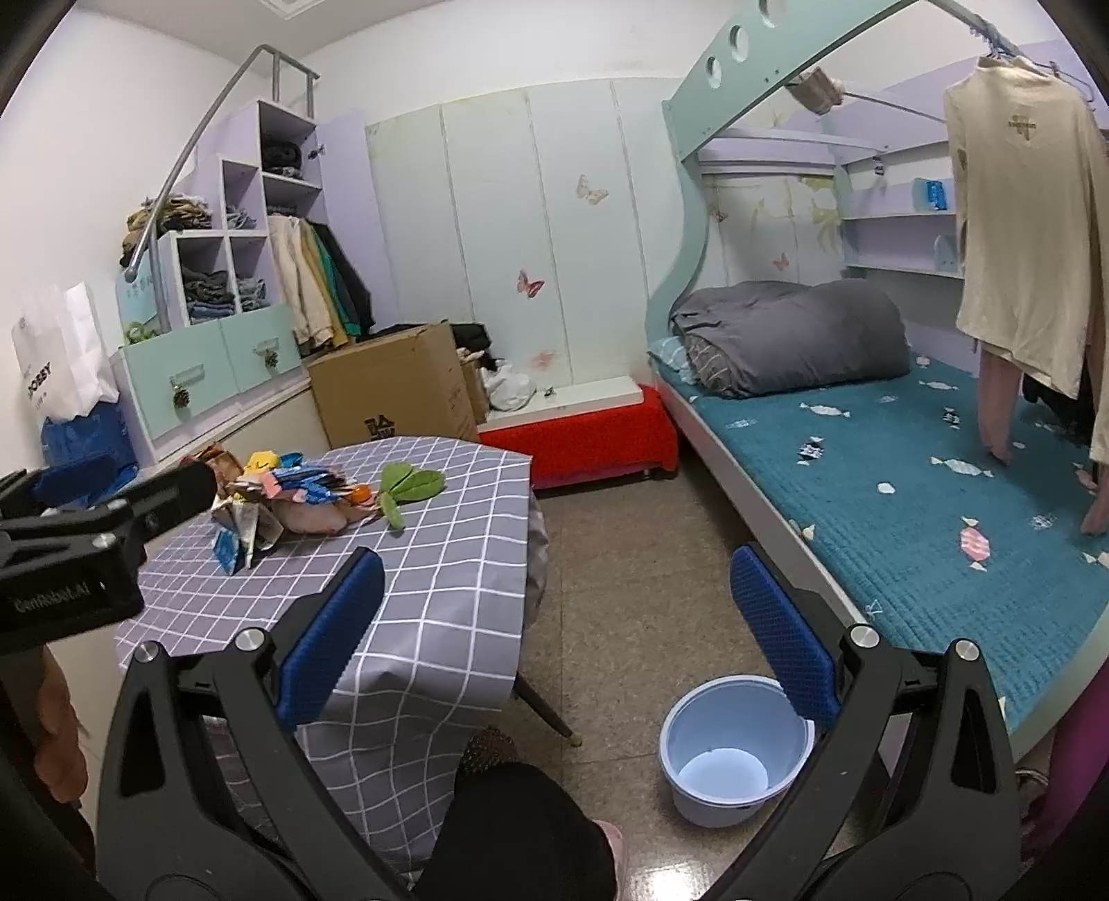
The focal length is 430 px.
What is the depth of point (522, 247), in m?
1.784
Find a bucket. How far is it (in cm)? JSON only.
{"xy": [733, 743], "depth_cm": 62.3}
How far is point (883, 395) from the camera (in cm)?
111.0
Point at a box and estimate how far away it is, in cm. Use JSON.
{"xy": [475, 386], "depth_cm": 170.3}
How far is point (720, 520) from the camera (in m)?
1.433
